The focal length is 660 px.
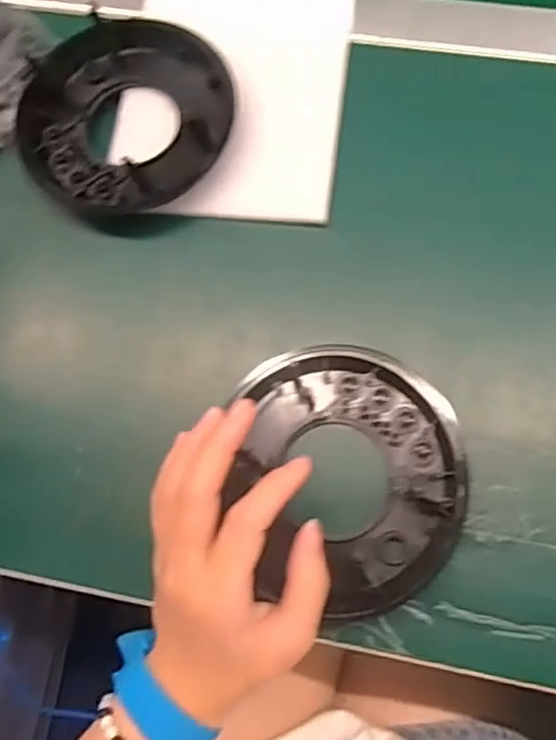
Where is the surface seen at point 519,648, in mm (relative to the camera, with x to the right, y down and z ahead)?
(114, 131, 318)

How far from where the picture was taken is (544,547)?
326mm

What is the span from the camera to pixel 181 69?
0.397 m

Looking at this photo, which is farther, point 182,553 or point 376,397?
point 376,397

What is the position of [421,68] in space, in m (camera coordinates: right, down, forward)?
(0.092, -0.193, 0.402)

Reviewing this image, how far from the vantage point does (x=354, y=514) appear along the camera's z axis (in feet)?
1.099

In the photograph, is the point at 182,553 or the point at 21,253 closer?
the point at 182,553

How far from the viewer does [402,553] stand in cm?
33.2

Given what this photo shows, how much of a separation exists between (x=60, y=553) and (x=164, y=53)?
1.164 ft

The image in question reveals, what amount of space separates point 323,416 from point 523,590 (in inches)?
5.06

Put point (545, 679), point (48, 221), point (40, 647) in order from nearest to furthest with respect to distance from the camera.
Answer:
point (545, 679)
point (48, 221)
point (40, 647)

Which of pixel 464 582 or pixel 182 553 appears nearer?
pixel 182 553

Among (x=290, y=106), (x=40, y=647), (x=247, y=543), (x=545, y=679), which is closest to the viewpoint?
(x=247, y=543)

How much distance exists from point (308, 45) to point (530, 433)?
26.9 centimetres

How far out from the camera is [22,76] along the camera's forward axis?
1.306 feet

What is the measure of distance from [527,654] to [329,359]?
16.9cm

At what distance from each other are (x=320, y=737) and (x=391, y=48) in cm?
44.1

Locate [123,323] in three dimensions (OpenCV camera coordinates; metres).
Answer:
(-0.115, -0.036, 0.498)

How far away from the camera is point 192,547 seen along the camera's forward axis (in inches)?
11.25

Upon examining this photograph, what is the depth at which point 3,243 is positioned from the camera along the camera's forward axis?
44.1 cm

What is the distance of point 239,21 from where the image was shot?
0.407 m

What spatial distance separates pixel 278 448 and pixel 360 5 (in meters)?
0.282

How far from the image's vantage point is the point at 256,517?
0.285m
